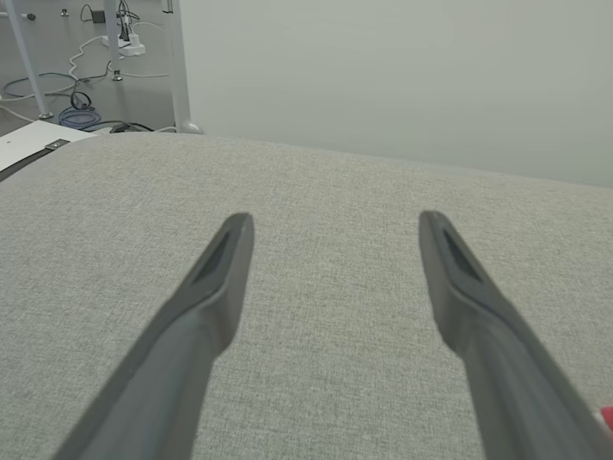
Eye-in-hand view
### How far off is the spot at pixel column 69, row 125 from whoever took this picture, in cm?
Roughly 123.1 centimetres.

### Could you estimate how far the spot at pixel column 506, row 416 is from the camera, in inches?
Roughly 2.5 inches.

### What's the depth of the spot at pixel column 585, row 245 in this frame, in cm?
Roughly 32.4 centimetres.

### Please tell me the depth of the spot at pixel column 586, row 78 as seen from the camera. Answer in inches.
Roughly 21.3 inches.

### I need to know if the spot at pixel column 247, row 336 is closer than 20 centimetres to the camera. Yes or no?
No.

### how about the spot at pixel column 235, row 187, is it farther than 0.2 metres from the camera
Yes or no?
Yes.

